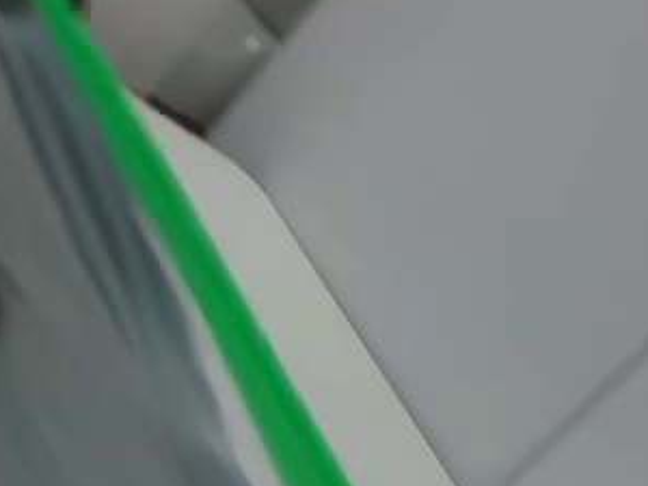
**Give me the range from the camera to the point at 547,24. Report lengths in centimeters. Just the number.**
64.8

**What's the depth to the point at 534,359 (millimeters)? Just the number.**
584

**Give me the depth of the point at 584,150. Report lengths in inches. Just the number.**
23.8

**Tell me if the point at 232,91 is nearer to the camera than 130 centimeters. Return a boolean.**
True

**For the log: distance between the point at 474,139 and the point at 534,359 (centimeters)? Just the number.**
12.6

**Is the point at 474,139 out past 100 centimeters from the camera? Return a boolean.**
False

